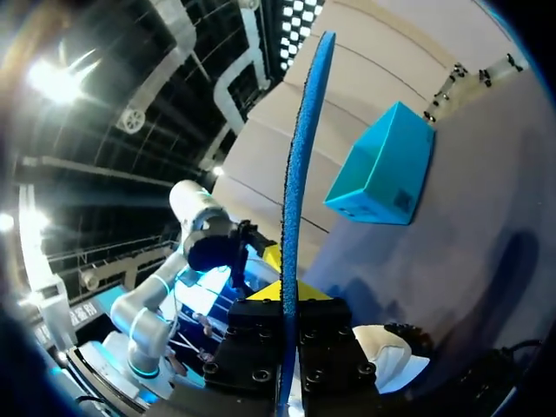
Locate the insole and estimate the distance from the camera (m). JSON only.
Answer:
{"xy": [304, 130], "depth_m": 0.068}

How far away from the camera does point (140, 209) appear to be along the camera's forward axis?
373.3 centimetres

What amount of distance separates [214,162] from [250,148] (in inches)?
173.04

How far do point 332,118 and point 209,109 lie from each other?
3.98m

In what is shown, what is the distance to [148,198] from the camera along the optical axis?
153.43 inches

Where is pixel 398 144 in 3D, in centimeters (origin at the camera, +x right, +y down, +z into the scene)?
(24.9, -16.0, 34.9)

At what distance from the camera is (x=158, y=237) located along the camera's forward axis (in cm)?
478.5

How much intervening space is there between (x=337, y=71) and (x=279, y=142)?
46.68 inches

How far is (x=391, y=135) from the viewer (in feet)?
1.14

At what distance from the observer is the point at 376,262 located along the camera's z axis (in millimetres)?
404

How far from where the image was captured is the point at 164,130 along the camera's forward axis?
3309 mm

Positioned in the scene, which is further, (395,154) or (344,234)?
(344,234)

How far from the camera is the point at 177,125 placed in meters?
3.58

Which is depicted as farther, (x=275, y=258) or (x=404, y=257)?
(x=404, y=257)

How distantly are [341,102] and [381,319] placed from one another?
2.27 m

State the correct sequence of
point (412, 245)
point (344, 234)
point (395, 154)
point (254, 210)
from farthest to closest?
point (254, 210) > point (344, 234) > point (395, 154) > point (412, 245)

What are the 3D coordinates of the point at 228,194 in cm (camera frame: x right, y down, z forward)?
(-71.1, -22.2, 199.1)

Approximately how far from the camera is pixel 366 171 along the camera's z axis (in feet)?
2.34
